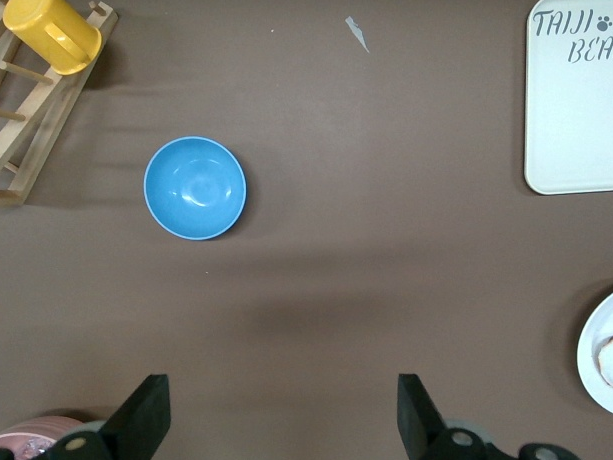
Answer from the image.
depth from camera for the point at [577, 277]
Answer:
567 millimetres
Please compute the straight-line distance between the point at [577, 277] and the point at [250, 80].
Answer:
555 millimetres
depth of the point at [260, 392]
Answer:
594 millimetres
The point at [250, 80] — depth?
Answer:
536 millimetres
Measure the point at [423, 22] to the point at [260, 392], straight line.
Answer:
585 millimetres
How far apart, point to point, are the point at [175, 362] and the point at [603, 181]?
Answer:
684 millimetres
